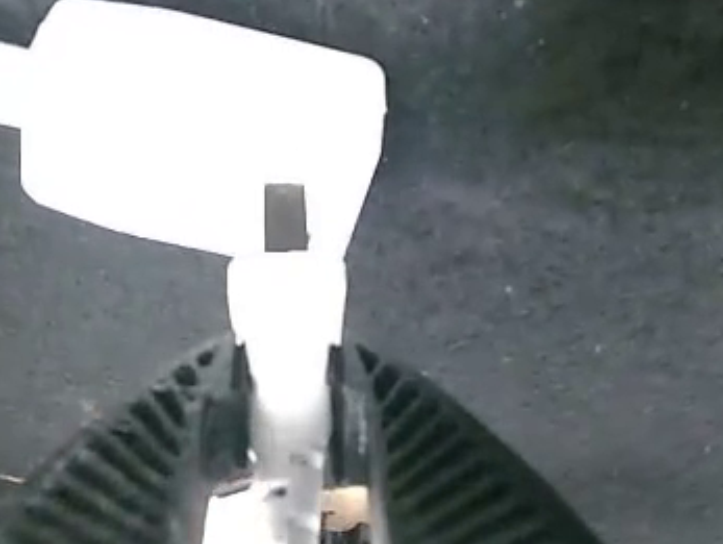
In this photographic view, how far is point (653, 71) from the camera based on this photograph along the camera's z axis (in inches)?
5.36

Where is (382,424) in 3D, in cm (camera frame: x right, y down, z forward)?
(0.2, 1.8, 11.3)

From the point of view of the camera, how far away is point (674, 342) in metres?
0.19

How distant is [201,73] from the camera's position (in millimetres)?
128

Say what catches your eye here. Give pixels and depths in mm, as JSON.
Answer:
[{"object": "white outlet socket", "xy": [169, 117], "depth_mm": 129}]

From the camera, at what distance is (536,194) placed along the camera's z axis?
0.514ft

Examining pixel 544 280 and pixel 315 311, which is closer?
pixel 315 311

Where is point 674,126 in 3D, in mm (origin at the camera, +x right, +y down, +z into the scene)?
(47, -22, 144)

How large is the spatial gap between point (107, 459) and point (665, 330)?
0.12 meters

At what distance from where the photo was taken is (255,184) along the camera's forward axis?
0.435ft

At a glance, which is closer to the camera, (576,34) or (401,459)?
(401,459)

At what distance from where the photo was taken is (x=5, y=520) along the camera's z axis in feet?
0.31

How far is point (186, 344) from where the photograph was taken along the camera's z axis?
0.20m

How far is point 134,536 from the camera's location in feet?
0.31

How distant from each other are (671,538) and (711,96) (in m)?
0.15

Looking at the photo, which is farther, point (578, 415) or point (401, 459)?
point (578, 415)

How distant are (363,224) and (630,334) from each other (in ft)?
0.19

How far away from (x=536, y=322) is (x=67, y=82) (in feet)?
0.32
